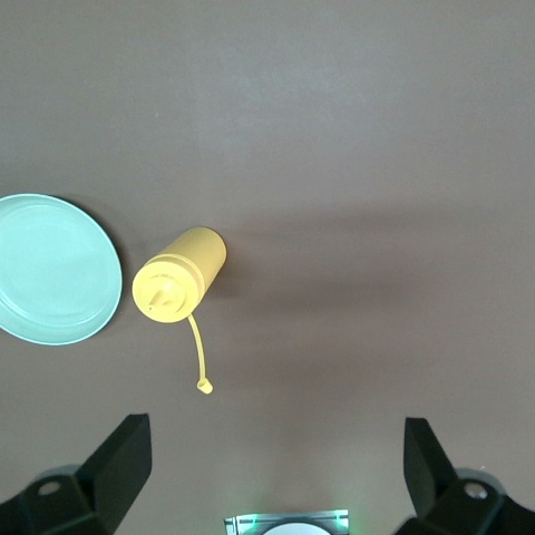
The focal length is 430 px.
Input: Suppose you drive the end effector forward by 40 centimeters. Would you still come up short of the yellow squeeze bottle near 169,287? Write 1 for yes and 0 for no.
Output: 0
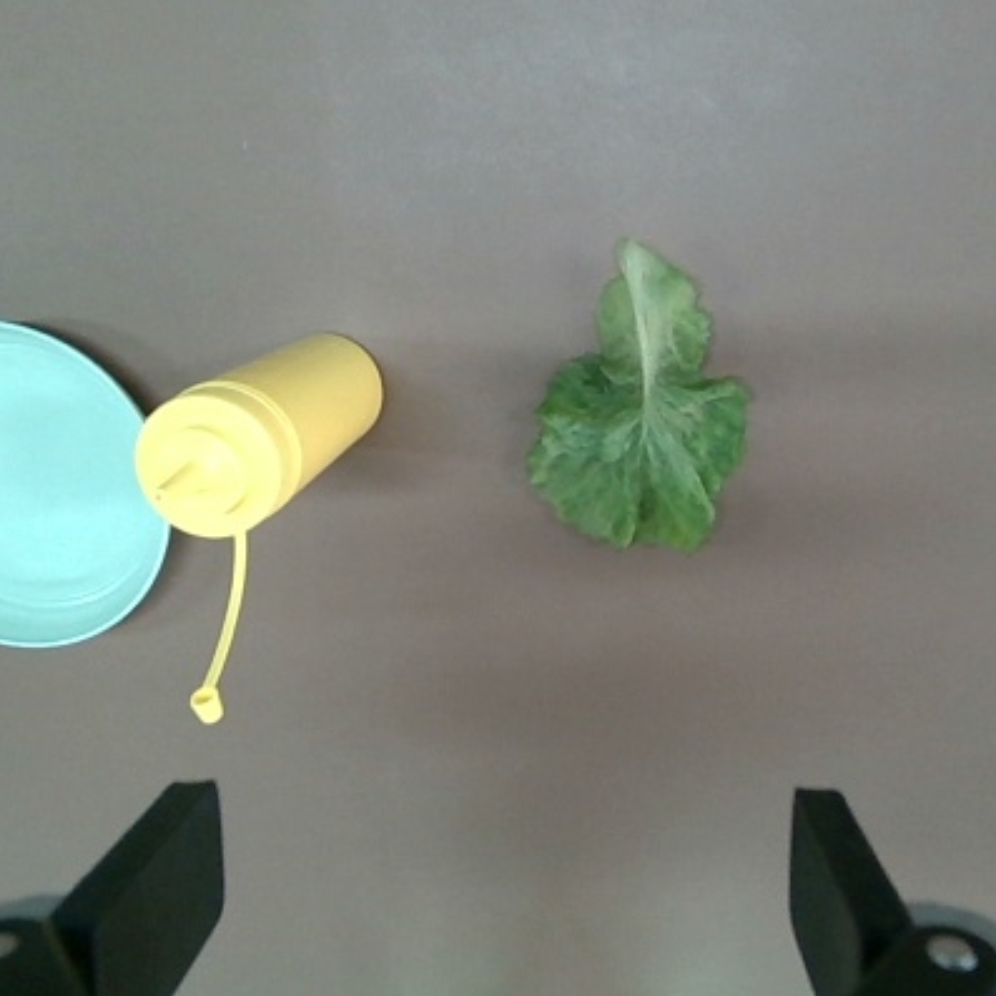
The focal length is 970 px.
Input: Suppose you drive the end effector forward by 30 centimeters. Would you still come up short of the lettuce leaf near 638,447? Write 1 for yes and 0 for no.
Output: 1
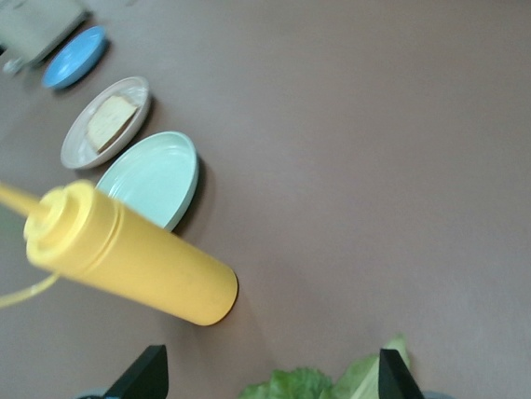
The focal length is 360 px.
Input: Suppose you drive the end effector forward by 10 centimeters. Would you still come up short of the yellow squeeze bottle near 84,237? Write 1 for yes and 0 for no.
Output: 0
